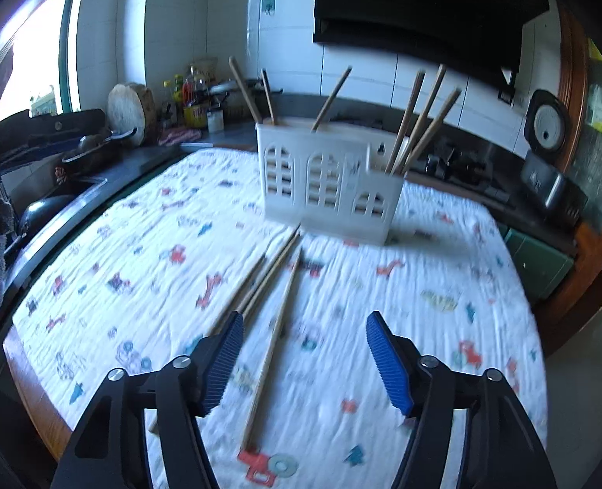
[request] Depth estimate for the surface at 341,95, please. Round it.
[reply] About 37 inches
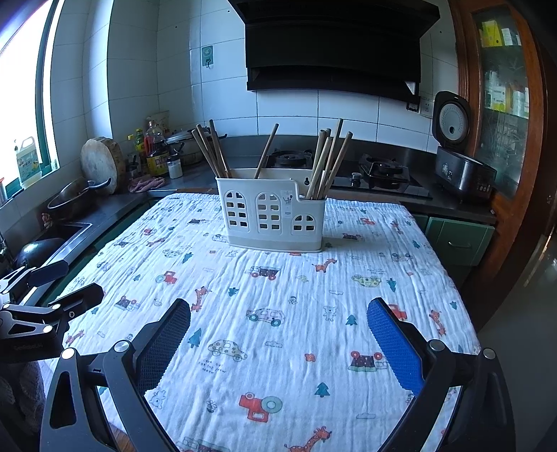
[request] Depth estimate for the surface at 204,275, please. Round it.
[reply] About 14 inches
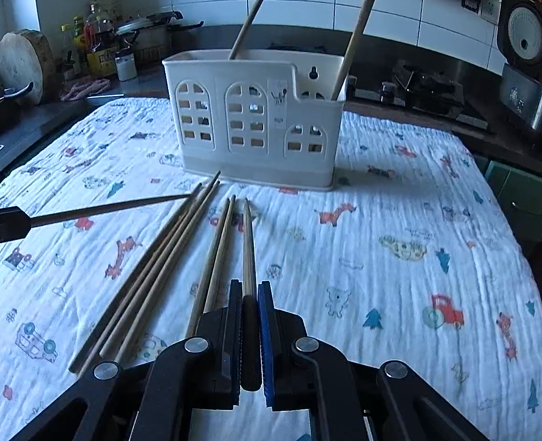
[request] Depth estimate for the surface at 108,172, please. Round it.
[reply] About 14 inches
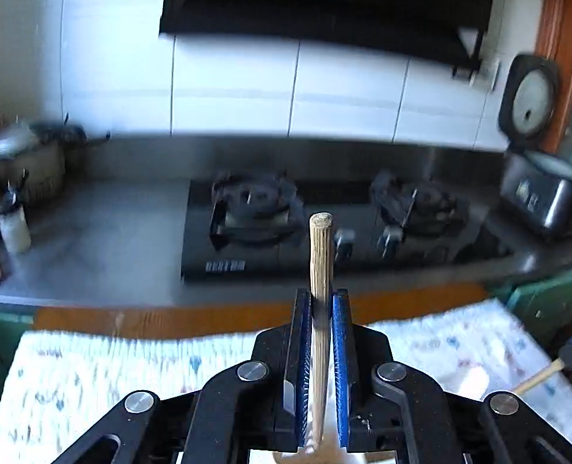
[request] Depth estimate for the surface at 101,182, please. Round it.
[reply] About 35 inches
